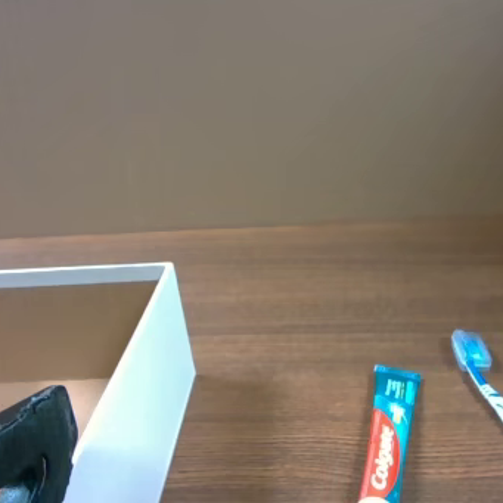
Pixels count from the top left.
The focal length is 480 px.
In the camera image, does the toothpaste tube fail to be on the gripper's left?
=> yes
If the toothpaste tube were slid sideways to the nearer side edge of the photo, which edge would it reach, right or left?
=> right
